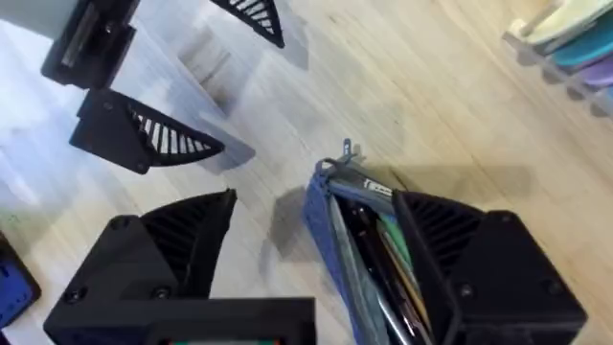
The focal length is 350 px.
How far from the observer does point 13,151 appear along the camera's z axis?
404mm

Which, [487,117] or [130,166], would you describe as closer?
[130,166]

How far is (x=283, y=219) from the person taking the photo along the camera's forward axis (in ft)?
1.16

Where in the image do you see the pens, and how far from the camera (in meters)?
(372, 251), 0.306 meters

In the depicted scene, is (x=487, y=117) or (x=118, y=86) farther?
(x=118, y=86)

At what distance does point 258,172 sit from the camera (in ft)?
1.18

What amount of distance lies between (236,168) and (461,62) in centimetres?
24.4

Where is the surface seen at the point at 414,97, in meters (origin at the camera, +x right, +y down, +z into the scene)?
(0.100, -0.068, 0.338)

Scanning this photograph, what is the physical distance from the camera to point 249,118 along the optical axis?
14.27 inches

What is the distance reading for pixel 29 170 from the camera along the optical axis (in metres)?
0.40

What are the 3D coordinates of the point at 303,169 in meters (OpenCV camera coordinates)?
(-0.008, 0.002, 0.353)

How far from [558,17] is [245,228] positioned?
32.2 cm

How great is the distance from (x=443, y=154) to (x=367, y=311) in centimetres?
16.3

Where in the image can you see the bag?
[326, 230]

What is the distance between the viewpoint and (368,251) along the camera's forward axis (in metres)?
0.31

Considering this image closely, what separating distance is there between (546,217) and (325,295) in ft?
0.71

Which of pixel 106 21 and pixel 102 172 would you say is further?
pixel 102 172

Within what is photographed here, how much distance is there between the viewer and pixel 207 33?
1.220 feet

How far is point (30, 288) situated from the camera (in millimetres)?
388
